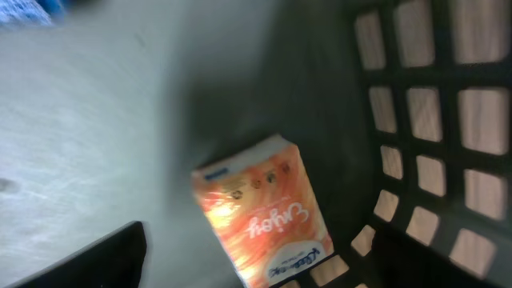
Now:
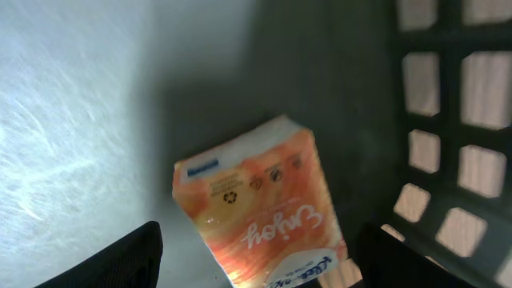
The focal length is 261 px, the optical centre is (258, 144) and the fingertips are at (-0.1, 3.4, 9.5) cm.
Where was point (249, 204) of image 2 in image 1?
[251, 201]
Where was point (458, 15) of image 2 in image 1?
[397, 60]
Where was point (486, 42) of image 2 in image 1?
[417, 79]
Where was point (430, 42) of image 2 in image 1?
[384, 78]
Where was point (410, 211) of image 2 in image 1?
[384, 212]
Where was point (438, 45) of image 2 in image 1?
[389, 81]
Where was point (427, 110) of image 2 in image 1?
[389, 129]
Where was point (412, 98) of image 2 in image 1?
[378, 120]
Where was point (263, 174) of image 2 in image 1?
[261, 177]
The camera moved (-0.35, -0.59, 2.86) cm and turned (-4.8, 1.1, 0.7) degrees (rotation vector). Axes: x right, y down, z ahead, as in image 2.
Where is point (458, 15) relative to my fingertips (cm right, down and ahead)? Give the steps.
In image 1: (397, 60)
Lens distortion: small
Corrected for the turn = (397, 60) rotated by (4.8, -1.1, -0.7) degrees = (394, 34)
Disparity in x = 394 - 458 = -64 px
Pixels from centre = 394 - 258 = 136 px
Depth = (focal length * move right - pixels from centre * move ahead) / disparity = (261 * (-0.35) - 136 * 2.86) / (-64) = (-91.35 - 388.96) / (-64) = -480.31 / (-64) = 7.5 cm
Right of the camera = (x - centre x) * depth / focal length = (458 - 258) * 7.5 / 261 = 5.7 cm
Down from the camera = (y - centre y) * depth / focal length = (15 - 144) * 7.5 / 261 = -3.7 cm
From the fingertips = (right, down, depth) - fingertips = (5.7, -3.7, 7.5) - (-0.1, 3.4, 9.5) = (5.8, -7.1, -2.0) cm
Is that point where the fingertips would close? no
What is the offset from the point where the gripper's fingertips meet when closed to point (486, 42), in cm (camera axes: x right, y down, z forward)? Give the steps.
In image 1: (417, 79)
Lens distortion: small
Corrected for the turn = (417, 79) rotated by (4.8, -1.1, -0.7) degrees = (413, 54)
Disparity in x = 413 - 486 = -73 px
Pixels from centre = 413 - 258 = 155 px
Depth = (focal length * move right - pixels from centre * move ahead) / disparity = (261 * (-0.35) - 155 * 2.86) / (-73) = (-91.35 - 443.3) / (-73) = -534.65 / (-73) = 7.3 cm
Right of the camera = (x - centre x) * depth / focal length = (486 - 258) * 7.3 / 261 = 6.4 cm
Down from the camera = (y - centre y) * depth / focal length = (42 - 144) * 7.3 / 261 = -2.9 cm
From the fingertips = (right, down, depth) - fingertips = (6.4, -2.9, 7.3) - (-0.1, 3.4, 9.5) = (6.5, -6.3, -2.2) cm
Is that point where the fingertips would close? no
